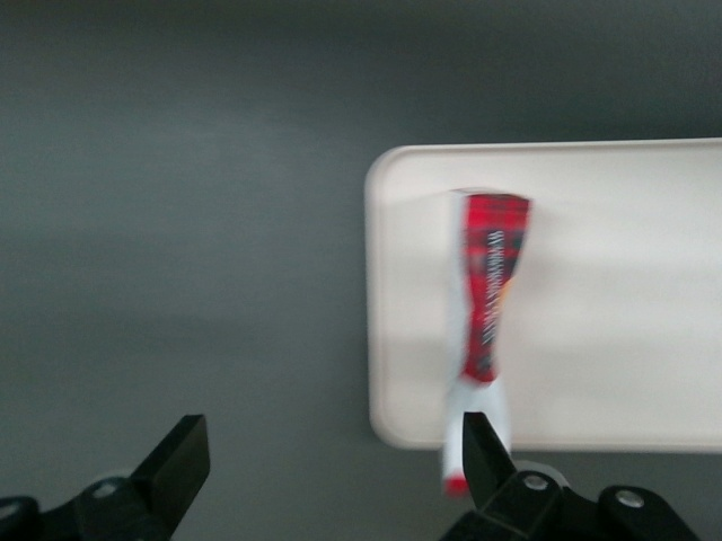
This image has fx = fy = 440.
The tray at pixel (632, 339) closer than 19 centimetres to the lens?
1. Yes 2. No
2.
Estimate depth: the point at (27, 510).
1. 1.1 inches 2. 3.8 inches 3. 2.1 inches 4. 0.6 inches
2.
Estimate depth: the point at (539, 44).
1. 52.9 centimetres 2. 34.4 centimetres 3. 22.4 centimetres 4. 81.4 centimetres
2.
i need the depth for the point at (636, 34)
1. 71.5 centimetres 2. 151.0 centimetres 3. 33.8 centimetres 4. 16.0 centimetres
3.
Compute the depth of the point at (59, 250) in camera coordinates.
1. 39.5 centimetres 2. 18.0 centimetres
1.
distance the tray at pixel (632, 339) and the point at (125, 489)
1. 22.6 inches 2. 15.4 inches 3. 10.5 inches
2.
